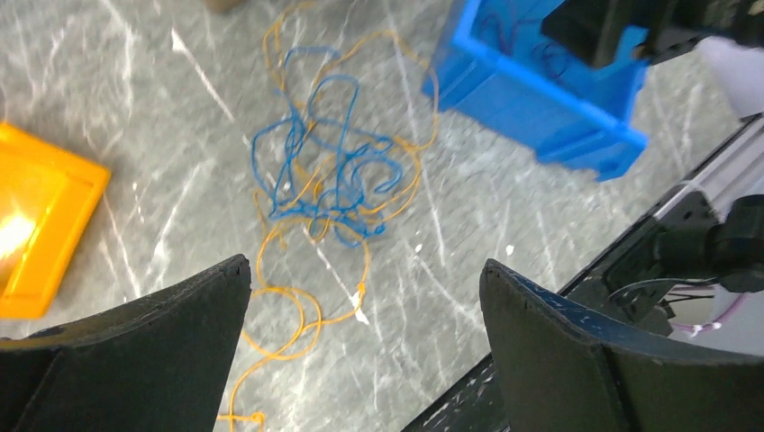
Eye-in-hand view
If the camera were level and pointing due north, would the orange bin at 38,180 be toward the east or west? -> West.
Suppose the picture is rotated 270 degrees counterclockwise. Is the orange bin at 38,180 then in the bottom or top half? -> Top.
Taking max over x of the image's centre point and the blue bin at 555,103, which would be picked, the centre or the object? -> The object.
